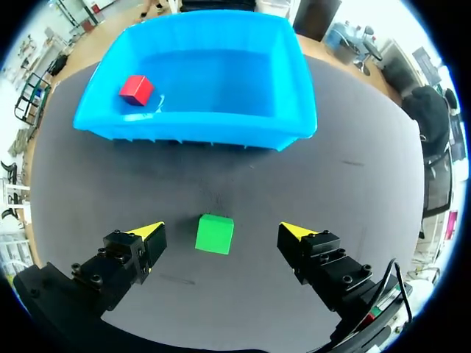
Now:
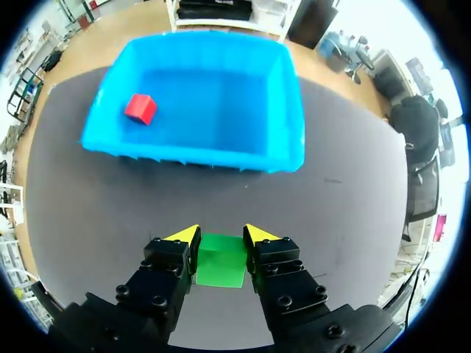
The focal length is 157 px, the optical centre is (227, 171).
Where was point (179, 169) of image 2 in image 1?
[178, 150]
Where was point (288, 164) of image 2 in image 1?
[300, 126]
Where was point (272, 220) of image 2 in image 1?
[284, 206]
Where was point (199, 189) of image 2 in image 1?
[199, 170]
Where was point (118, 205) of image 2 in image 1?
[113, 192]
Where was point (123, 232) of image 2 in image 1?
[117, 222]
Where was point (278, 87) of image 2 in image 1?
[282, 58]
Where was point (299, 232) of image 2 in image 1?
[316, 220]
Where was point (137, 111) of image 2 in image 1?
[131, 90]
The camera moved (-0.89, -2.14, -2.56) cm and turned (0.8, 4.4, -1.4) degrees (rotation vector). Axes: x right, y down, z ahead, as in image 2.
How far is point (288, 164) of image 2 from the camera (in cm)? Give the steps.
Match in image 1: (300, 126)
Lens distortion: too large to triangulate
Estimated depth ≈ 12.7 cm
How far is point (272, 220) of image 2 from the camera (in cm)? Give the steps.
Match in image 1: (284, 206)
Lens distortion: too large to triangulate
Estimated depth ≈ 19.0 cm
